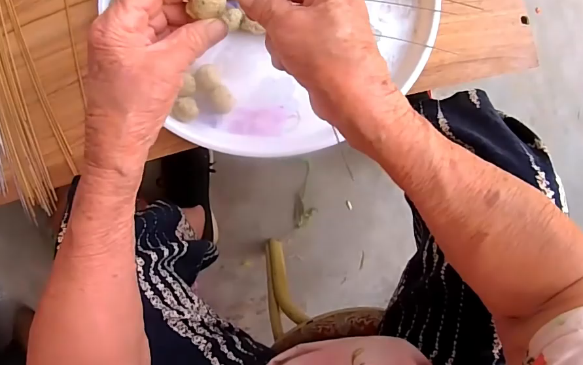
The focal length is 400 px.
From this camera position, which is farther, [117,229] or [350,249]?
[350,249]

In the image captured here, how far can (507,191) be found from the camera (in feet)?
0.71

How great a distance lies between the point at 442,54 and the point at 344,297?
0.52 m

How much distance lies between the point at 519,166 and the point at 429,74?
6.52 inches

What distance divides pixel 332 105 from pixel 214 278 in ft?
2.04

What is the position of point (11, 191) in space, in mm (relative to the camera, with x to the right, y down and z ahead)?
(-355, 14, 423)

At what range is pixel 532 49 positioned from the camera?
39.9 centimetres

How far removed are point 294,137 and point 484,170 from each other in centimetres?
22.6

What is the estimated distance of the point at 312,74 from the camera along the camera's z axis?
0.679 ft

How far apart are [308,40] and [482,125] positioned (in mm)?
213

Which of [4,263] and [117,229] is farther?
[4,263]

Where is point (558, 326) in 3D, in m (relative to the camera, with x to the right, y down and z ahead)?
(0.166, 0.089, 0.198)

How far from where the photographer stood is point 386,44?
39.4 centimetres

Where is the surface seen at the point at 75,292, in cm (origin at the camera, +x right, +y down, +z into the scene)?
(-13.6, 7.1, 22.3)

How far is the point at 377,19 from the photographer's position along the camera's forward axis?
387 mm

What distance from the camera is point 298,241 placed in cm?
74.7

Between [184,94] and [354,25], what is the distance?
0.760 ft

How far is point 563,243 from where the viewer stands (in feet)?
0.68

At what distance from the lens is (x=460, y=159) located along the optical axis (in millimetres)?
218

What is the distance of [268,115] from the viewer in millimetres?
415
